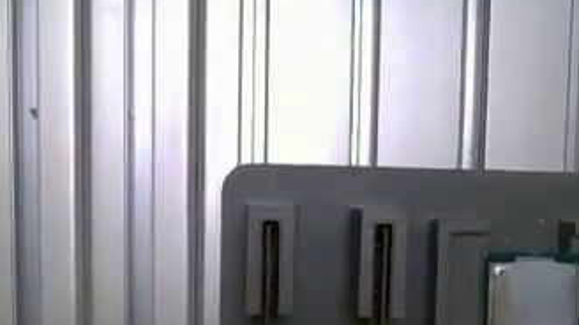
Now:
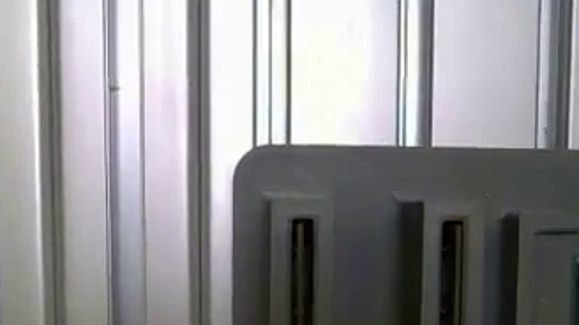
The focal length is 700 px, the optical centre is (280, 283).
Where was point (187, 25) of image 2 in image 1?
[188, 71]
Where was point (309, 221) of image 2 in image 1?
[276, 223]
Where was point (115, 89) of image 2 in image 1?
[132, 117]
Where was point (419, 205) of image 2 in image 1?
[359, 212]
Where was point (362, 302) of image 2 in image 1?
[319, 286]
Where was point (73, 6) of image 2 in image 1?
[100, 56]
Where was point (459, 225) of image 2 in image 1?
[388, 227]
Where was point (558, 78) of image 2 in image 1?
[476, 113]
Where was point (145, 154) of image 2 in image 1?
[154, 170]
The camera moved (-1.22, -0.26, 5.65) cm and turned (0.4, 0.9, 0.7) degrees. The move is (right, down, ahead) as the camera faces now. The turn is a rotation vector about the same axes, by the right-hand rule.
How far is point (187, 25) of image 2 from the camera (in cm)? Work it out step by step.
Same point in image 1: (188, 71)
Lens distortion: small
Corrected for the turn = (188, 71) rotated by (-0.4, -0.9, -0.7) degrees = (174, 77)
Shift in y = 77 - 25 = 52 px
Pixels from centre = 77 - 283 = -206 px
Depth = (focal length × move down - pixels from centre × move ahead) / shift = (700 × (-0.26) - (-206) × 5.65) / 52 = (-182 - (-1163.9)) / 52 = 981.9 / 52 = 18.9 cm
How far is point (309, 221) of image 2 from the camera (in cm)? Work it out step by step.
Same point in image 1: (276, 223)
Lens distortion: small
Corrected for the turn = (276, 223) rotated by (-0.4, -0.9, -0.7) degrees = (264, 228)
Shift in x = 264 - 309 = -45 px
Pixels from centre = 264 - 280 = -16 px
Depth = (focal length × move right - pixels from centre × move ahead) / shift = (700 × (-1.22) - (-16) × 5.65) / (-45) = (-854 - (-90.4)) / (-45) = -763.6 / (-45) = 17.0 cm
